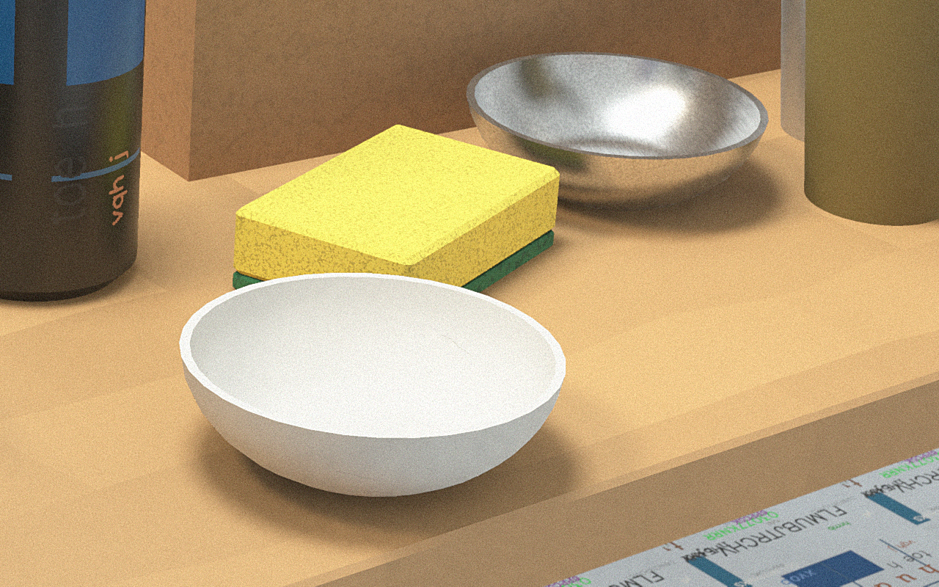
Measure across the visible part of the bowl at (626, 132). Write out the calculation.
True size ≈ 10.2 cm
Opposite edges: (474, 119), (758, 144)
Apparent size = √((758 - 474)² + (144 - 119)²) = 285 px
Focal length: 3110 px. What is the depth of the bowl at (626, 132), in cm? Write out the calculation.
Distance = focal length × true size / apparent size = 3110 × 10.2 / 285 = 111.3 cm
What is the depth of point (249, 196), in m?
1.113
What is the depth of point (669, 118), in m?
1.177
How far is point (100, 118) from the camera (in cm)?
99.3
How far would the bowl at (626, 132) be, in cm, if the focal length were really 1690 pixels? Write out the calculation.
Distance = focal length × true size / apparent size = 1690 × 10.2 / 285 = 60.5 cm
